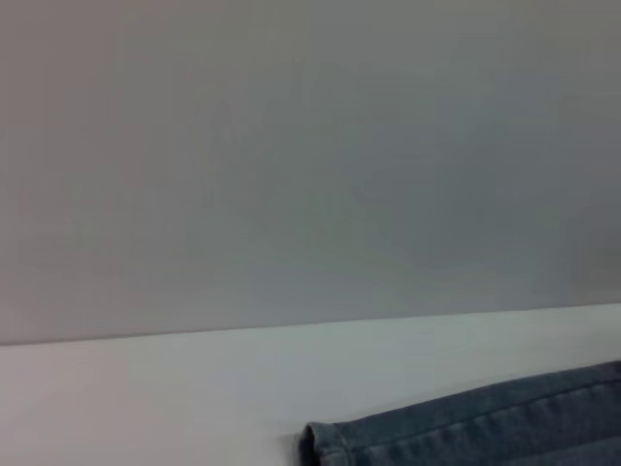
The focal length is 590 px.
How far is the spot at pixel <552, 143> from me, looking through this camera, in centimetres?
Approx. 33.2 centimetres

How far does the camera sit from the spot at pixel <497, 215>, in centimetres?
Approx. 35.3 centimetres

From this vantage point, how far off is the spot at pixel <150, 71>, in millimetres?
Approx. 241 millimetres

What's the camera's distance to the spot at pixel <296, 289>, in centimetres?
Approx. 34.1 centimetres

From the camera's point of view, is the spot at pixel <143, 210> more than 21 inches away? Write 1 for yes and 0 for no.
0

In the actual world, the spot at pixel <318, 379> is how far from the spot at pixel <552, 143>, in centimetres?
Approx. 18.5 centimetres

